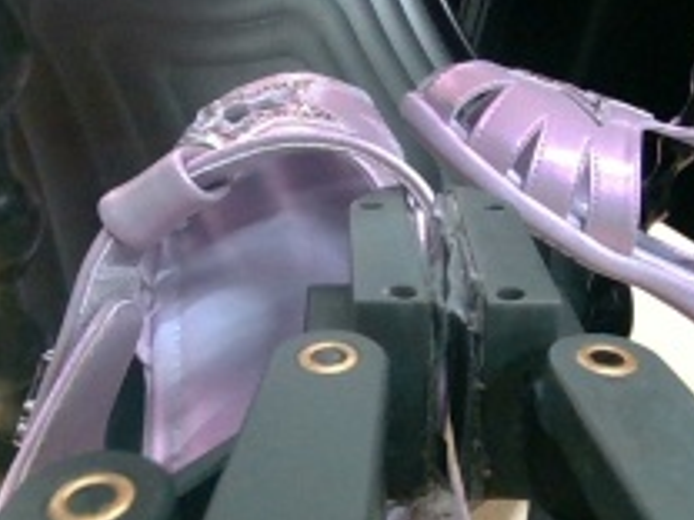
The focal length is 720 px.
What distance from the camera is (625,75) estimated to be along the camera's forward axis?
1.389m

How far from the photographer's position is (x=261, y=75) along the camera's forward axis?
0.291 meters

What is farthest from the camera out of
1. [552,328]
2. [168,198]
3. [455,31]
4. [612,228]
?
[455,31]

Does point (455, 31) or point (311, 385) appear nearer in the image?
point (311, 385)

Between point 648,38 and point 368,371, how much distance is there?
144.6 cm

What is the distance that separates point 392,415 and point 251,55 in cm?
23.5

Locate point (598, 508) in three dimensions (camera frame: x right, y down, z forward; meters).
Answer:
(0.022, 0.022, 0.063)

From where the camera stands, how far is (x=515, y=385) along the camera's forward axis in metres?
0.084

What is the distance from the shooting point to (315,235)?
143 mm

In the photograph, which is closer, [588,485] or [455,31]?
[588,485]

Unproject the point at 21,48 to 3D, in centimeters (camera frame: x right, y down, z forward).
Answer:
(-4.6, -3.0, 10.3)

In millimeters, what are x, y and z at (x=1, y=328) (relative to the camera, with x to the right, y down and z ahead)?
(-58, 11, 123)

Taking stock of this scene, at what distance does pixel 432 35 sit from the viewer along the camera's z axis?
0.347 m

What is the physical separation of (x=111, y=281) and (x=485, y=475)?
0.069 metres

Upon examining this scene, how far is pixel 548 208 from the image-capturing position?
20.9 centimetres

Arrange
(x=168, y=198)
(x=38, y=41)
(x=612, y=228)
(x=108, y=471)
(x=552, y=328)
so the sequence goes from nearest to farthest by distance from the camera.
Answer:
(x=108, y=471)
(x=552, y=328)
(x=168, y=198)
(x=612, y=228)
(x=38, y=41)

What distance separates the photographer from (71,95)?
250 mm

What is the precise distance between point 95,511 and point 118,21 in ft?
0.809

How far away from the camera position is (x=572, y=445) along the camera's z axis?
6.8 cm

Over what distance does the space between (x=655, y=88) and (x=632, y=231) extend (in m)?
1.285

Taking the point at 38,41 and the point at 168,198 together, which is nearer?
the point at 168,198

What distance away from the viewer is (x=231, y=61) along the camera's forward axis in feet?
0.941

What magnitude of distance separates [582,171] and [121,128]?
0.507ft
